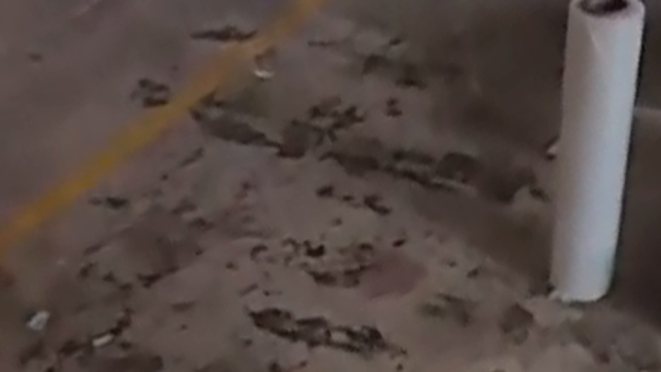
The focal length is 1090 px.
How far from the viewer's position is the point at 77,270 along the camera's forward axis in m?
2.015

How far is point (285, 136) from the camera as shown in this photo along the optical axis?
240.0 centimetres

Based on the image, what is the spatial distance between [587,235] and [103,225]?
0.943 metres

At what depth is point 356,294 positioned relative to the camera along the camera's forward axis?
6.224 ft

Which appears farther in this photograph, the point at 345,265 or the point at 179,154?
the point at 179,154

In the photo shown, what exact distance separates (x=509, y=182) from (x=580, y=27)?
733mm

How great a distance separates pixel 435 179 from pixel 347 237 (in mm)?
212

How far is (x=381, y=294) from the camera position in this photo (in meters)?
1.911

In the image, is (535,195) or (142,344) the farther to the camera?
(535,195)

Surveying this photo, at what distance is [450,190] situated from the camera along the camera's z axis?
205.9 cm

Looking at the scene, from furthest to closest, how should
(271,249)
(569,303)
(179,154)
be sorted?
(179,154), (271,249), (569,303)

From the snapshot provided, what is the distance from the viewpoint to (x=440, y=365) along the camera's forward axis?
5.606 feet

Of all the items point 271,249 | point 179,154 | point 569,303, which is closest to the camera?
point 569,303

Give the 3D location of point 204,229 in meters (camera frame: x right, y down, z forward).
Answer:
(-0.239, 0.083, 2.084)

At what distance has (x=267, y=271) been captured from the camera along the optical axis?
1945 millimetres

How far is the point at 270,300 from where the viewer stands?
190.9 centimetres

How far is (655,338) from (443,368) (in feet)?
1.132

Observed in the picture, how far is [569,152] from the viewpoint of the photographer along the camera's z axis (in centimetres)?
178.7

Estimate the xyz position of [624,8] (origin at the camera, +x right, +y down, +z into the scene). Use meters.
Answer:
(0.426, -0.258, 1.555)

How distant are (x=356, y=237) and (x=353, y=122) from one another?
439 mm

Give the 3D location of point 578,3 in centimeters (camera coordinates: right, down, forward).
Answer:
(35.6, -26.1, 153.7)

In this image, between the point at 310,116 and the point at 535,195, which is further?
the point at 310,116

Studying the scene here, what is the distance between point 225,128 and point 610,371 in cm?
105.2
